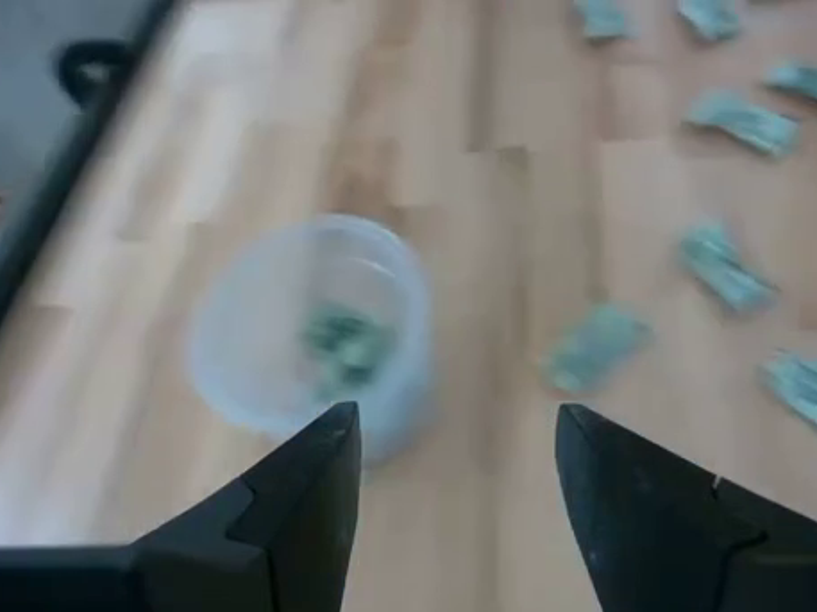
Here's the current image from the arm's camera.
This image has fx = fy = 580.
How far is the cup seen at x=311, y=326 displaced sideways from the gripper fingers?
Answer:
Estimate: 2.4 in left.
